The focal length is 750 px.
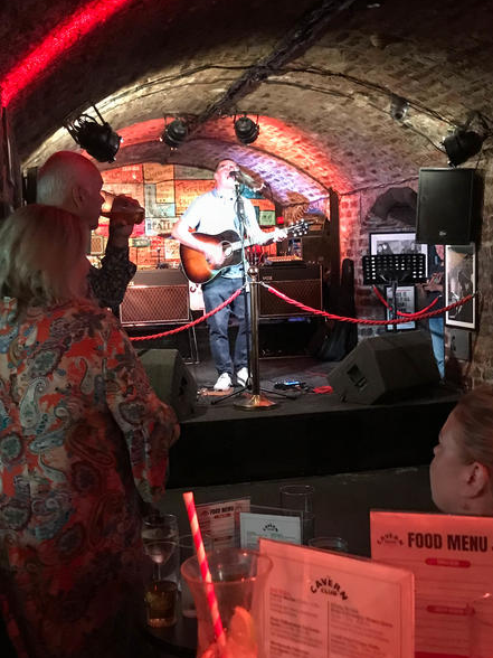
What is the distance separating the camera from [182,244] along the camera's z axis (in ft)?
19.6

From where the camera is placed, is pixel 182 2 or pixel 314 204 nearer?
pixel 182 2

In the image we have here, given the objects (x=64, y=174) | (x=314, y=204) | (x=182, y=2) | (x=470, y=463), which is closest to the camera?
(x=470, y=463)

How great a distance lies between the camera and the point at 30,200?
430 cm

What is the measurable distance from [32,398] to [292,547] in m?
0.96

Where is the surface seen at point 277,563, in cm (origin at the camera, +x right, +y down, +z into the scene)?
(4, 30, 96)

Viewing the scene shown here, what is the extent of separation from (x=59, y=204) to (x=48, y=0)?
31.8 inches

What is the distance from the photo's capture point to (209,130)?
9507 mm

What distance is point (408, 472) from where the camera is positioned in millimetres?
4765

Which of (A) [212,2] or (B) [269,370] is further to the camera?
(B) [269,370]

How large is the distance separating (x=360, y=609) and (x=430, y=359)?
4479 mm

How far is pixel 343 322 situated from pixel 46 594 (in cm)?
703

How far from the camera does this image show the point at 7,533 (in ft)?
5.76

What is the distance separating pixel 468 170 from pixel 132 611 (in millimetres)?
5720

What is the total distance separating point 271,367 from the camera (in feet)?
26.1

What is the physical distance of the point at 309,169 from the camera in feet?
31.8

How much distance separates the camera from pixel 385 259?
6.63m

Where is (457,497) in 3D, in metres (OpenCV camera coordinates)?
(0.41, 0.32, 1.44)

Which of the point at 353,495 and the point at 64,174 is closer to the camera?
the point at 64,174

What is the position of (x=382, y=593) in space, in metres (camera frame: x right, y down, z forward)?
(0.16, 0.31, 0.87)

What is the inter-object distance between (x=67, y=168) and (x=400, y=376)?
118 inches

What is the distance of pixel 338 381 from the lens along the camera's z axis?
5.16m

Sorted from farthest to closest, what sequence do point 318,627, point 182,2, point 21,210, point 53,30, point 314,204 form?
point 314,204 > point 182,2 > point 53,30 > point 21,210 > point 318,627
